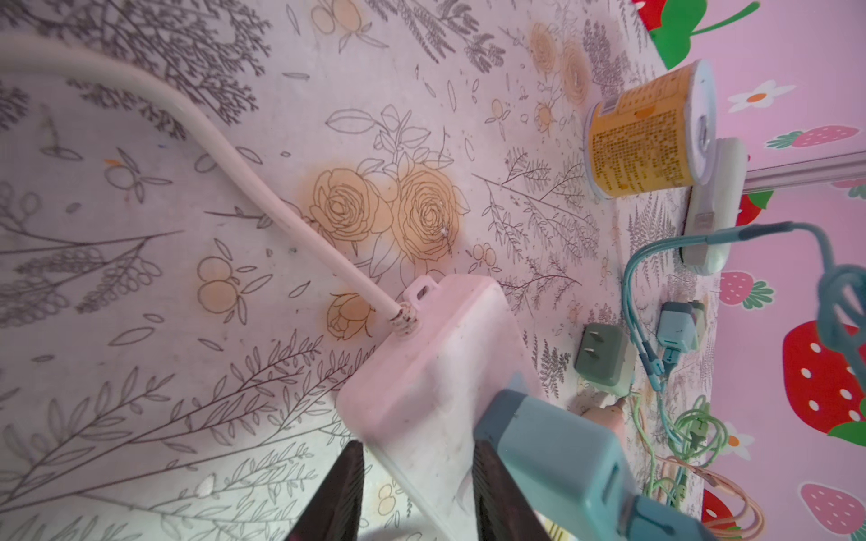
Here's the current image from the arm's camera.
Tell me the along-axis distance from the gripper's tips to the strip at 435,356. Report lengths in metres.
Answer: Approx. 0.024 metres.
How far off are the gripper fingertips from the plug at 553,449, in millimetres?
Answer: Approx. 45 millimetres.
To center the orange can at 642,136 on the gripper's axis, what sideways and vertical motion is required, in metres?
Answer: Right 0.152 metres, up 0.079 metres.
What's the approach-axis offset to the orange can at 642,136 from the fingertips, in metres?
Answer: Approx. 0.160 metres.
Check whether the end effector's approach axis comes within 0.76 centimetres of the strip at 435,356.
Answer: No.
